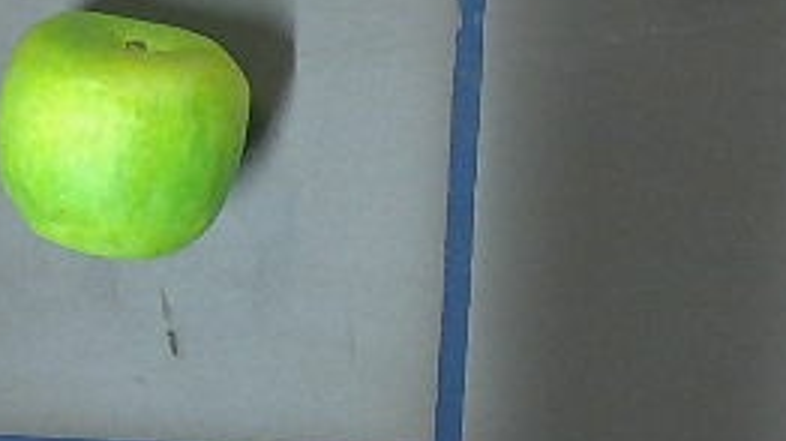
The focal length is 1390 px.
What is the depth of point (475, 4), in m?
0.482
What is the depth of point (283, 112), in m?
0.492
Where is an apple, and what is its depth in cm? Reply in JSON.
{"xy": [121, 124], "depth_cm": 41.6}
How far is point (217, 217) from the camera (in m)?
0.499
